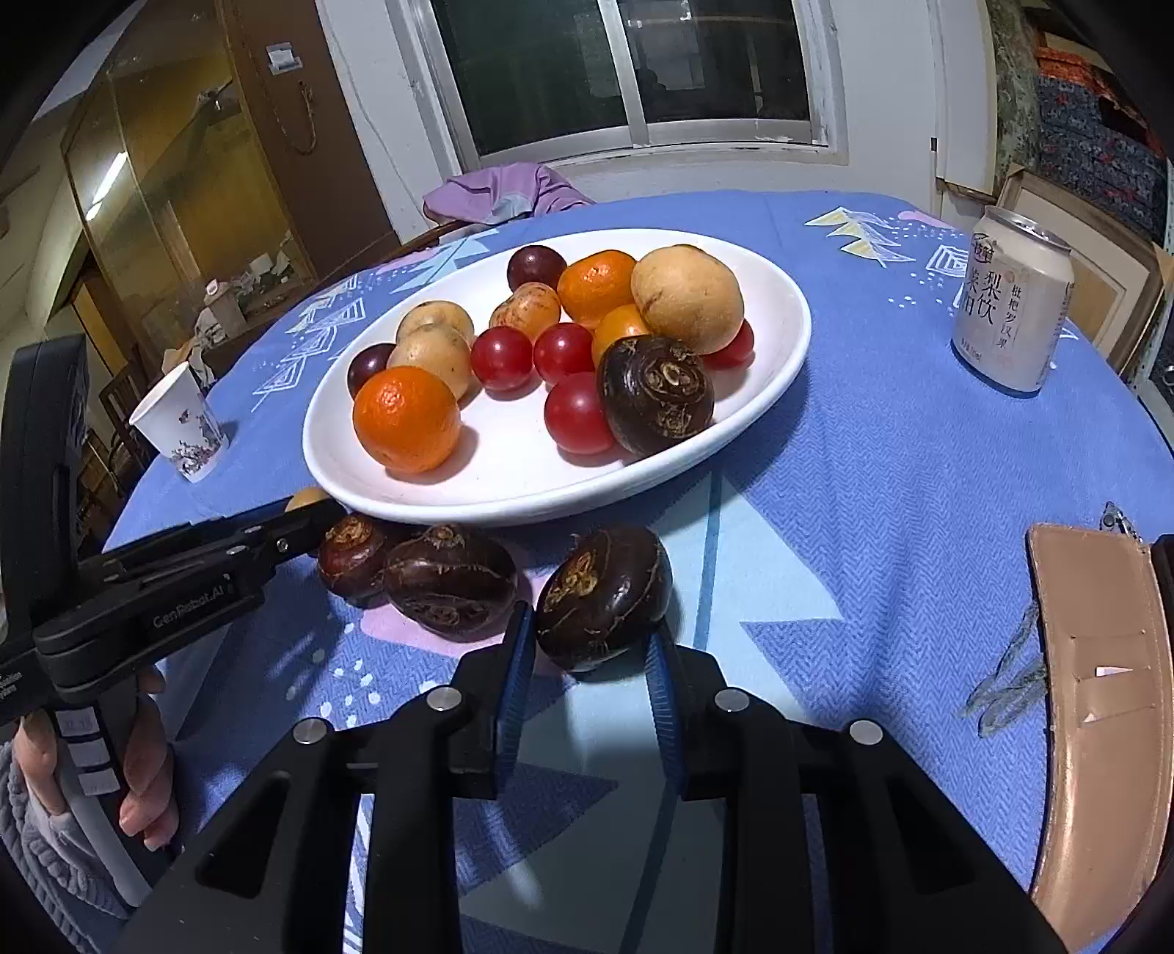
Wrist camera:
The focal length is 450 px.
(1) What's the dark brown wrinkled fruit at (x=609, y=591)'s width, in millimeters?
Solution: 28
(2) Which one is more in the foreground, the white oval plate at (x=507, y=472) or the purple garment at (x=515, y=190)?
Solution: white oval plate
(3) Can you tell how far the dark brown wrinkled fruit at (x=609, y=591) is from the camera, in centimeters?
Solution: 10.5
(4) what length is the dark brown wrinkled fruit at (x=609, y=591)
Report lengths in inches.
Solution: 1.6
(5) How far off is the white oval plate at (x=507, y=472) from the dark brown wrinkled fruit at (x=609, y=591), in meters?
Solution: 0.088
